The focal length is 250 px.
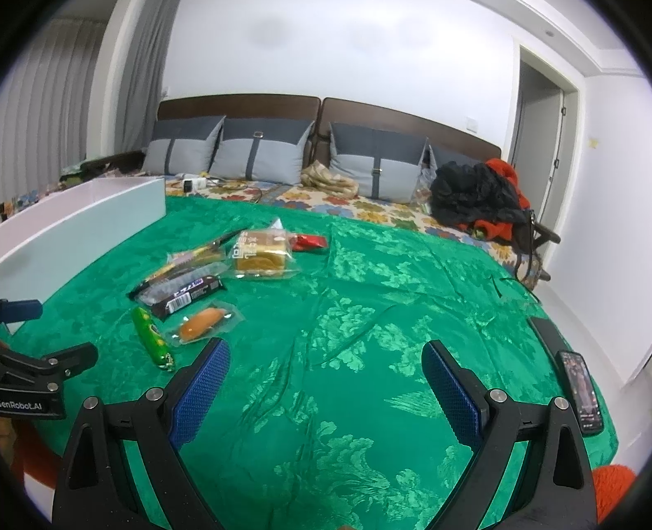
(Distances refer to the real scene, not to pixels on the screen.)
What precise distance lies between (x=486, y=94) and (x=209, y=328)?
2.066 m

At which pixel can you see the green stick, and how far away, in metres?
(152, 338), 0.202 metres

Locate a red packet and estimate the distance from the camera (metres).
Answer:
(310, 243), 0.452 metres

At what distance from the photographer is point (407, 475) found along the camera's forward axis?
14.3 cm

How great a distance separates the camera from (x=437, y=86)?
1.272 m

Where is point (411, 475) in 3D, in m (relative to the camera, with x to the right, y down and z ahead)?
(0.069, 0.167, 0.143)

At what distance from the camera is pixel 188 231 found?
0.476 m

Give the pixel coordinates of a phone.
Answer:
[582,391]

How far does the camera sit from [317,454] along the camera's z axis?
157 millimetres

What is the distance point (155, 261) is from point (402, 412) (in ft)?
1.367

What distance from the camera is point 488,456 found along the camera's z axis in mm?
39

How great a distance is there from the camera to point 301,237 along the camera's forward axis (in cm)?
45.2

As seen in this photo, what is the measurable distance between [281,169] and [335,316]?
1.192 m

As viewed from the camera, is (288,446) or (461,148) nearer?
(288,446)

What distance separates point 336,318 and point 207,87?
1.924m

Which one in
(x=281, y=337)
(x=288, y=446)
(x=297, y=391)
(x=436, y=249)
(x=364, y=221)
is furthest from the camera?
(x=364, y=221)

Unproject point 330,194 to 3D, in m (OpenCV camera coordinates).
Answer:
(0.026, -0.359, 1.267)

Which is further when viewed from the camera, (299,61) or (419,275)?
(299,61)

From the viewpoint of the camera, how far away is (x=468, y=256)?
0.600 m

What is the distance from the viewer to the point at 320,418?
188 millimetres
